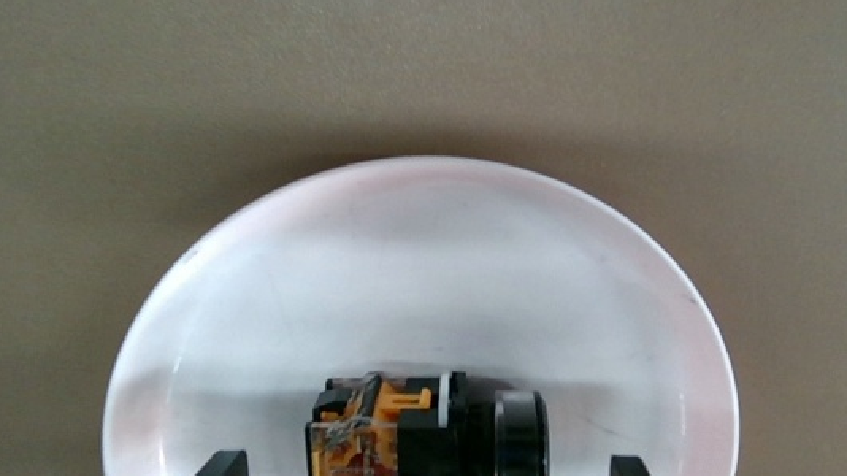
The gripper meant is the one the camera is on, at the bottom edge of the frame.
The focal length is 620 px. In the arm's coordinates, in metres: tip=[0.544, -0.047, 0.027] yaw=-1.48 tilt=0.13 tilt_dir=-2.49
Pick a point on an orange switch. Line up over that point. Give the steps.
Orange switch: at (424, 448)
Spot straight below the gripper: (434, 462)
Gap right in the image: about -0.003 m
Gap up in the image: about 0.004 m
Image right, in the arm's axes = (cos(yaw), sin(yaw)) = (cos(-1.48), sin(-1.48)) = (0.091, -0.996)
Image up, in the arm's axes = (-sin(yaw), cos(yaw)) = (0.996, 0.091)
Move = gap right * image right + gap up * image up = -0.003 * (0.091, -0.996) + 0.004 * (0.996, 0.091) = (0.004, 0.003) m
New position = tip + move = (0.544, -0.047) + (0.004, 0.003) = (0.548, -0.044) m
Distance to move = sqrt(0.004^2 + 0.003^2) = 0.005 m
Lined up to begin with (within 0.02 m)? 0.005 < 0.02, so yes
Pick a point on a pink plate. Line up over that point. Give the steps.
Pink plate: at (281, 275)
Spot straight below the gripper: (434, 462)
Gap right in the image: about -0.043 m
Gap up in the image: about 0.048 m
Image right, in the arm's axes = (cos(yaw), sin(yaw)) = (cos(-1.48), sin(-1.48)) = (0.091, -0.996)
Image up, in the arm's axes = (-sin(yaw), cos(yaw)) = (0.996, 0.091)
Move = gap right * image right + gap up * image up = -0.043 * (0.091, -0.996) + 0.048 * (0.996, 0.091) = (0.044, 0.047) m
New position = tip + move = (0.544, -0.047) + (0.044, 0.047) = (0.588, 0.000) m
Distance to move = sqrt(0.044^2 + 0.047^2) = 0.064 m
Lined up to begin with (within 0.02 m)? 0.064 >= 0.02, so no
